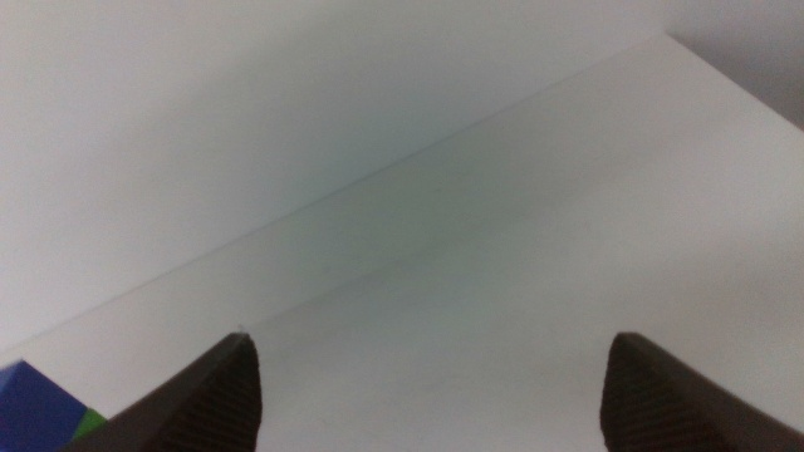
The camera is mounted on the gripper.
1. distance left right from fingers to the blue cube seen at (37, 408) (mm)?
Estimate: 208 mm left.
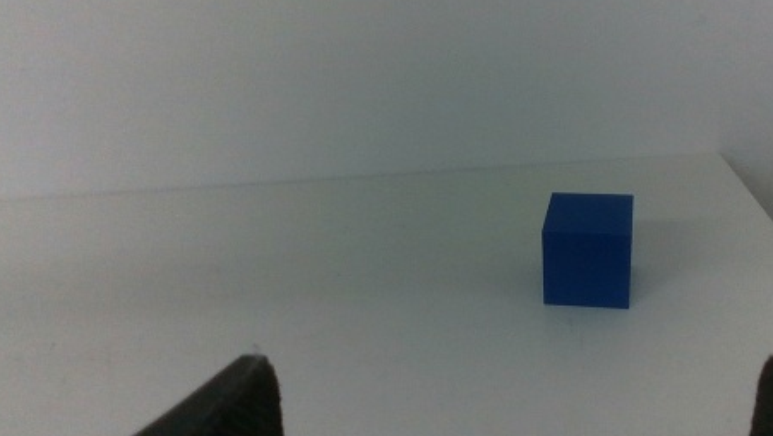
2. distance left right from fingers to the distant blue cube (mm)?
Estimate: 59 mm right.
